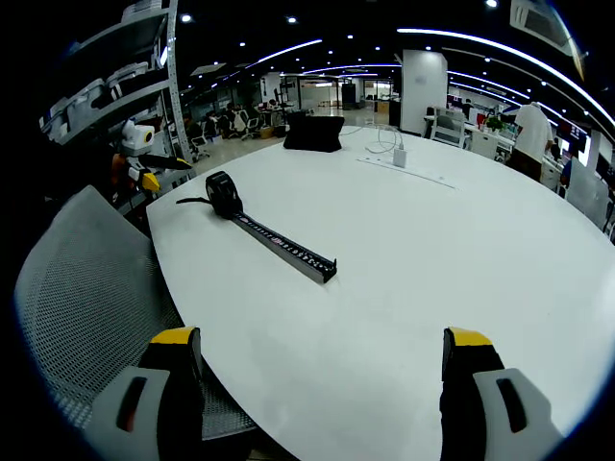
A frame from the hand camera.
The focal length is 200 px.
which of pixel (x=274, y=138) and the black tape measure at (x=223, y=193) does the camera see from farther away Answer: pixel (x=274, y=138)
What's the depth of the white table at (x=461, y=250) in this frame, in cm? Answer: 26.2
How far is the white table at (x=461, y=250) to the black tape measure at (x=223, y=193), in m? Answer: 0.425
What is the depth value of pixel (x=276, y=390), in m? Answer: 0.146
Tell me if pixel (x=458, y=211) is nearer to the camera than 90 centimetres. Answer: Yes.
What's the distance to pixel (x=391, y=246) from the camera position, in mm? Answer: 284
